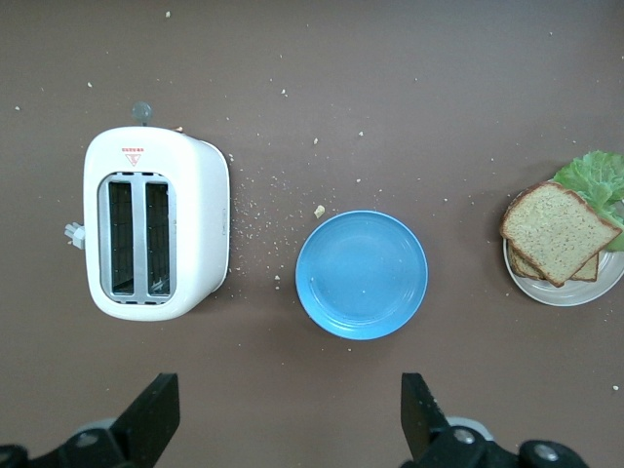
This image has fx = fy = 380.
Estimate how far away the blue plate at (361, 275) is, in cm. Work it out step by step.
Actual size ≈ 19.9 cm
Edges: (295, 274), (427, 274)
Apparent size = 427 - 295 = 132 px
Depth = focal length · actual size / apparent size = 380 · 19.9 / 132 = 57.3 cm
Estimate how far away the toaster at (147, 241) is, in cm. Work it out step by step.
Actual size ≈ 21.6 cm
Edges: (147, 127), (147, 320)
Apparent size = 320 - 127 = 193 px
Depth = focal length · actual size / apparent size = 380 · 21.6 / 193 = 42.5 cm
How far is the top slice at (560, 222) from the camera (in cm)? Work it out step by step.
Actual size ≈ 10.9 cm
Edges: (525, 258), (583, 200)
Apparent size = √((583 - 525)² + (258 - 200)²) = 82 px
Depth = focal length · actual size / apparent size = 380 · 10.9 / 82 = 50.5 cm
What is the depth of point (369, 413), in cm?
61.9
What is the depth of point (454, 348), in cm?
60.6
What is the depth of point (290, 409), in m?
0.619
